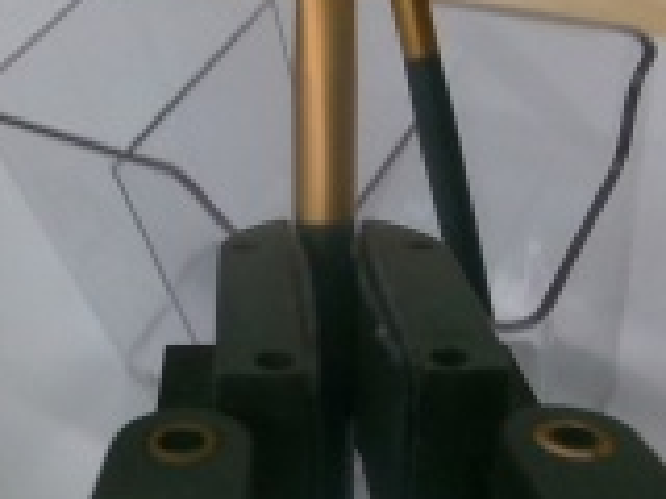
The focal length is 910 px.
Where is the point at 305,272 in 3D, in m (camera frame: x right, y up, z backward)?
(-0.003, -0.002, -0.087)

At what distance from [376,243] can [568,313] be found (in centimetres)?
7.5

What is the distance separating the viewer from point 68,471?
240mm

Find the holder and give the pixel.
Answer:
[64, 130]

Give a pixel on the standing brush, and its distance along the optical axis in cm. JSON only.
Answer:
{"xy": [439, 143], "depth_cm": 18.2}

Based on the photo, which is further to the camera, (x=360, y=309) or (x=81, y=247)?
(x=81, y=247)

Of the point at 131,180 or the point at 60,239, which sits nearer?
the point at 131,180

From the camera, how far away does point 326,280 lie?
90 millimetres

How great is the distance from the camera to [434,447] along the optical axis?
0.07 meters

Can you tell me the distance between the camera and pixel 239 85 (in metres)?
0.20

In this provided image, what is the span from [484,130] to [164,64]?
85 millimetres

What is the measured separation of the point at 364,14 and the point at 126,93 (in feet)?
0.21

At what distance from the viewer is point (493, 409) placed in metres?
0.07

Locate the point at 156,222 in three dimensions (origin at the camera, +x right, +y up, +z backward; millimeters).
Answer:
(-36, 5, -181)

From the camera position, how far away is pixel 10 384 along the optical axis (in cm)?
26.4

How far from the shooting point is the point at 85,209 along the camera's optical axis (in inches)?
7.67

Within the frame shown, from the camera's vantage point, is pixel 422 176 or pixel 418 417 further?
pixel 422 176

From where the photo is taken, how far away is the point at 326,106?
8.9cm
